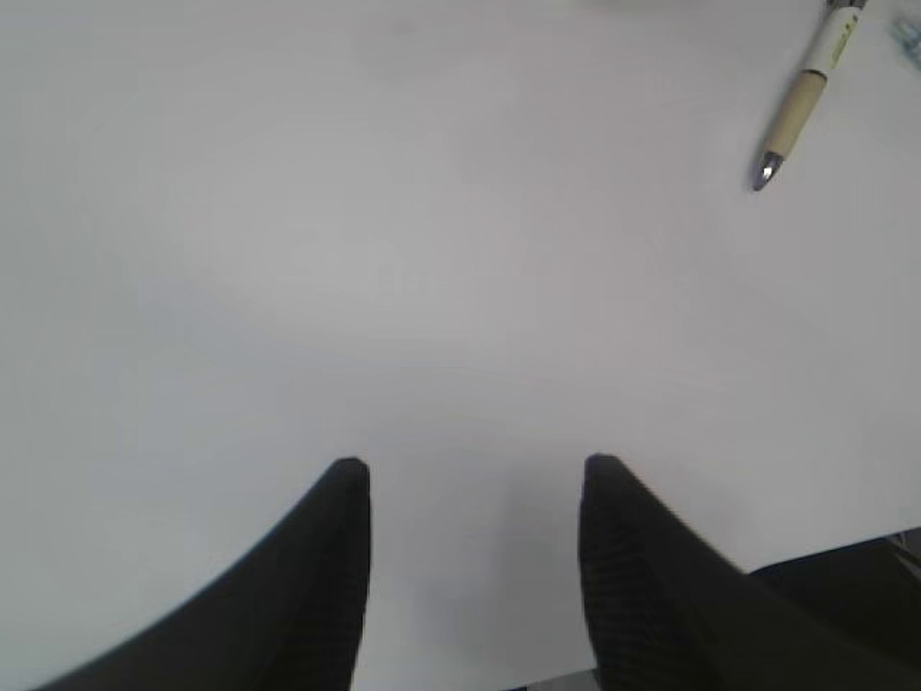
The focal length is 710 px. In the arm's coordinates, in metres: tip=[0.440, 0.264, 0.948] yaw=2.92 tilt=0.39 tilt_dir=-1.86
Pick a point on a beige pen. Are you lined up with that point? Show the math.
Beige pen: at (803, 94)
Where the gripper would land: (455, 407)
Offset right in the picture: about 0.144 m
Offset up in the picture: about 0.133 m
Picture right, in the arm's axes = (cos(yaw), sin(yaw)) = (cos(2.92), sin(2.92)) = (-0.976, 0.220)
Picture up, in the arm's axes = (-sin(yaw), cos(yaw)) = (-0.220, -0.976)
Move = offset right * picture right + offset up * picture up = 0.144 * (-0.976, 0.220) + 0.133 * (-0.220, -0.976) = (-0.170, -0.098) m
New position = tip + move = (0.440, 0.264) + (-0.170, -0.098) = (0.270, 0.166) m
Length of the move = sqrt((-0.170)^2 + (-0.098)^2) = 0.196 m
Lined up (within 0.02 m)? 0.196 >= 0.02, so no
